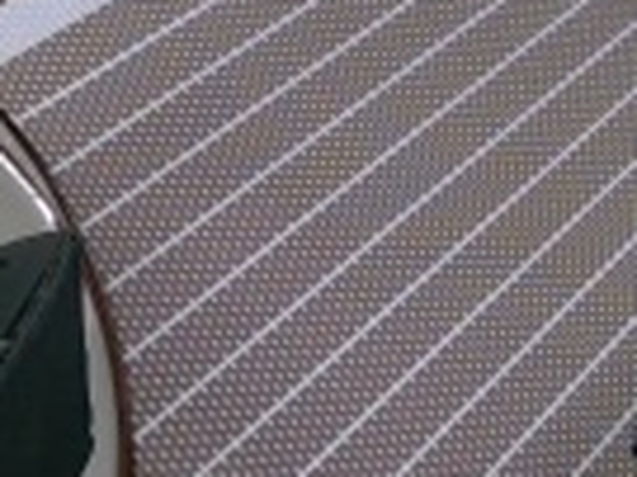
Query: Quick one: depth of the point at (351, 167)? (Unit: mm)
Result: 223 mm
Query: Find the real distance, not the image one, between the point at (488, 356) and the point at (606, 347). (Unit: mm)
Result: 29 mm
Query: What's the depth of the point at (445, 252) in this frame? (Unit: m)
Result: 0.22 m
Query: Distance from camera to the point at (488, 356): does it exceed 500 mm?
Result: no
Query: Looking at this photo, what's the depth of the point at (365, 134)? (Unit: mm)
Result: 227 mm
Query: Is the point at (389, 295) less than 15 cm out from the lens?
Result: no
